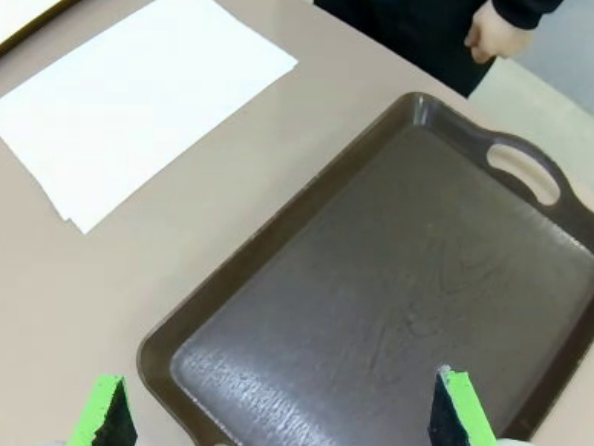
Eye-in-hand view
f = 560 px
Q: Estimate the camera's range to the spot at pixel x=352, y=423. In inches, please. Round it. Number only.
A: 16
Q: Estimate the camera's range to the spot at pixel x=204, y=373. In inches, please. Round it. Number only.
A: 16
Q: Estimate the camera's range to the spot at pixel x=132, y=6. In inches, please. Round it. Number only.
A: 23
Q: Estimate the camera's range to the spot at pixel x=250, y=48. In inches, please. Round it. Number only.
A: 22
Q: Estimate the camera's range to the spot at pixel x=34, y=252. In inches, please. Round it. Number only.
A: 18
